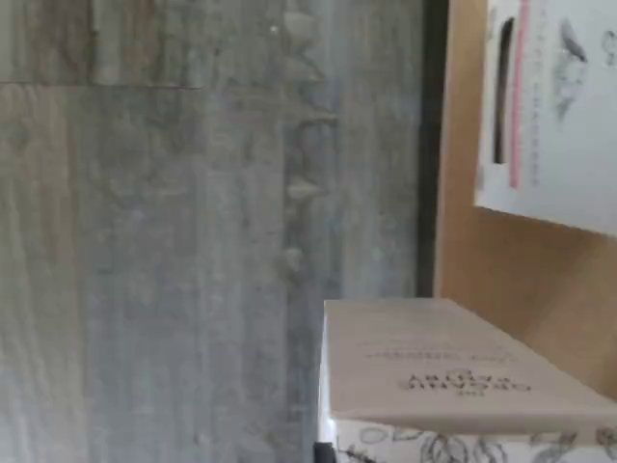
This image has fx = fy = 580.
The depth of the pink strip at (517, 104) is 10.7 in.
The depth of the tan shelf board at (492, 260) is 13.7 in.
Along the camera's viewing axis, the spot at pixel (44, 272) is 15.9 in out.
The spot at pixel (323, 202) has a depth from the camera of 16.1 in.
